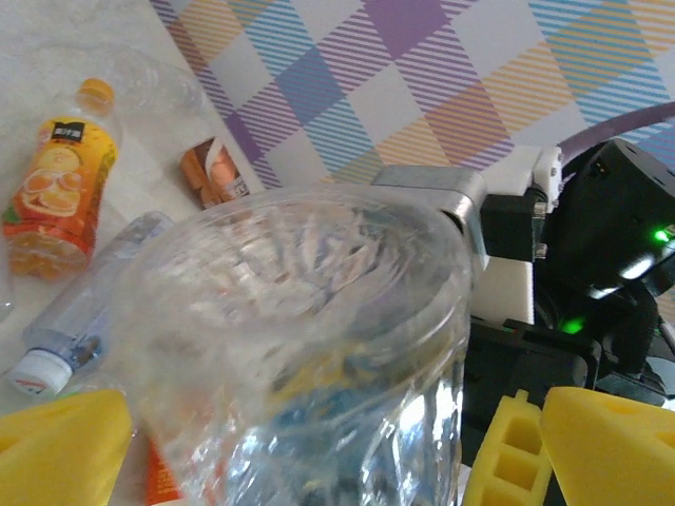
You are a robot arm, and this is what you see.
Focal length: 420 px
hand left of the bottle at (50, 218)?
no

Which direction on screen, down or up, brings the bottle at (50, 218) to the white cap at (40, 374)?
down

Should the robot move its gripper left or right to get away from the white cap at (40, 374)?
right

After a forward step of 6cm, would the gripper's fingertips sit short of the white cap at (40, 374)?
yes

